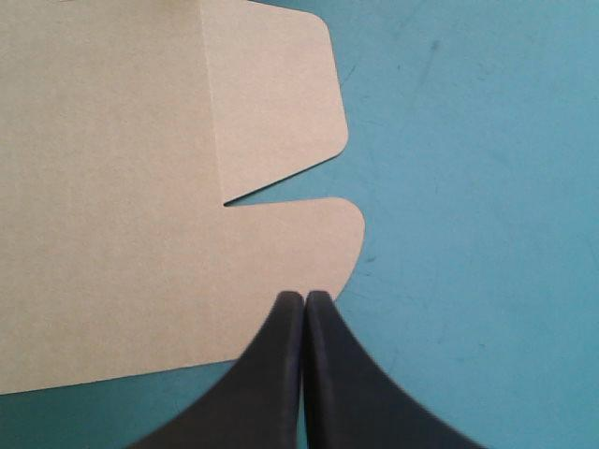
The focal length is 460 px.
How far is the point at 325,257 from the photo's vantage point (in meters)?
0.315

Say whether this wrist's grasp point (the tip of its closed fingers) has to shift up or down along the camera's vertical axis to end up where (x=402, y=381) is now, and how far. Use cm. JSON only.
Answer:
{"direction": "down", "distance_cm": 8.1}

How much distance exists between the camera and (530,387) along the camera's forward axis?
29.7 centimetres

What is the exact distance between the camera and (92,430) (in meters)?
0.280

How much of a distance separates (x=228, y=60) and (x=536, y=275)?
0.273 m

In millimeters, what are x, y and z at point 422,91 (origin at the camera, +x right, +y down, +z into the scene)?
(96, -86, 358)

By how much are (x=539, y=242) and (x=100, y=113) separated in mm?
327

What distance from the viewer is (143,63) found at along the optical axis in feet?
1.164

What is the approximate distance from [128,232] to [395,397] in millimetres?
275

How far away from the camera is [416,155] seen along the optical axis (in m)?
0.341

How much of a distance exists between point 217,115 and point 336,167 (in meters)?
0.097

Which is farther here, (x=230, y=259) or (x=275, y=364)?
(x=230, y=259)

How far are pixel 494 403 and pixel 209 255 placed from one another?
0.674 feet

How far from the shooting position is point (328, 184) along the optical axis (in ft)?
1.088

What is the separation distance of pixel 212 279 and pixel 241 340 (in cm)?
4.4

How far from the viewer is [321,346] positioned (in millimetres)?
90

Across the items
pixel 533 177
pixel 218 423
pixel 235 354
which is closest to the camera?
pixel 218 423

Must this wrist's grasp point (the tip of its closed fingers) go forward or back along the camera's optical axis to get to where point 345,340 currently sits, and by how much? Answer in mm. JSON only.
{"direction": "back", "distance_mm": 29}

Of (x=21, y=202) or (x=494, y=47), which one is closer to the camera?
(x=21, y=202)

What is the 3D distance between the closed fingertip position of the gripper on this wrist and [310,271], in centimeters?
19.0

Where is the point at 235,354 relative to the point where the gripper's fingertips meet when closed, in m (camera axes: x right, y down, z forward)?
(-0.041, 0.064, 0.172)

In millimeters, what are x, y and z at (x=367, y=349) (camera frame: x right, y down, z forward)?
(44, 95, 299)

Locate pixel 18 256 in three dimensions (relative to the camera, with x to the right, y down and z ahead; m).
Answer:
(-0.184, 0.036, 0.307)

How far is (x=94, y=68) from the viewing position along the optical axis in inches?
13.84

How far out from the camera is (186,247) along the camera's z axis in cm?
31.4

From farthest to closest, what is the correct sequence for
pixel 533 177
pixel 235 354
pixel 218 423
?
pixel 533 177 > pixel 235 354 > pixel 218 423
